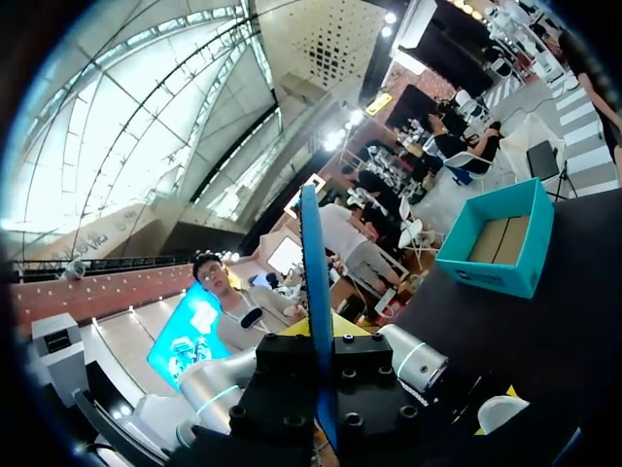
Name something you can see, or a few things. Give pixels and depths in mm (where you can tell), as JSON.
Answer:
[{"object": "insole", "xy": [314, 262]}, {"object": "teal box", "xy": [495, 244], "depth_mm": 539}]

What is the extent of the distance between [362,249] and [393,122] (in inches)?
188.79

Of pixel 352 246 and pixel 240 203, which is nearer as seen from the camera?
pixel 352 246

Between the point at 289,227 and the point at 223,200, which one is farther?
the point at 289,227

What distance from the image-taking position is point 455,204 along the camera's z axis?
2548 mm

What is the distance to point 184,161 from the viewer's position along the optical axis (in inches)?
148.43

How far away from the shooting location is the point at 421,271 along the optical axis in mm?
2371

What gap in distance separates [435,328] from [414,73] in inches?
269.04

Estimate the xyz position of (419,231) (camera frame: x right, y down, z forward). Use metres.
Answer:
(1.116, -0.099, 2.252)

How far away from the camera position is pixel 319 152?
21.326 feet

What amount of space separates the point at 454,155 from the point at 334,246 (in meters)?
1.62

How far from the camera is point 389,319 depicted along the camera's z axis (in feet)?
6.07

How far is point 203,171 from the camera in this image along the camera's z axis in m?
4.53

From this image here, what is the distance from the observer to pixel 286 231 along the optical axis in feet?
24.01

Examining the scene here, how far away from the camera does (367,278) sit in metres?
2.40

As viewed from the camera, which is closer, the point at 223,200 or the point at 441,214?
the point at 441,214

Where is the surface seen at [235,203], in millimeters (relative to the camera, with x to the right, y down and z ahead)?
(-2971, -1180, 6268)

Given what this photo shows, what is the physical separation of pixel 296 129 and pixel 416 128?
349.8cm
